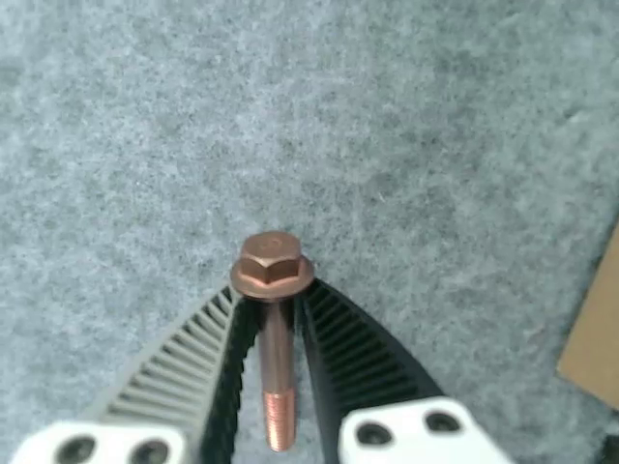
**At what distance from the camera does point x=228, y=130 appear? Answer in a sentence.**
Point x=228, y=130 sits about 12.4 cm away.

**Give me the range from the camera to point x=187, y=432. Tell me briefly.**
7.3 cm, roughly.

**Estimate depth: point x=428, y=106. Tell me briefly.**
12.7 cm.

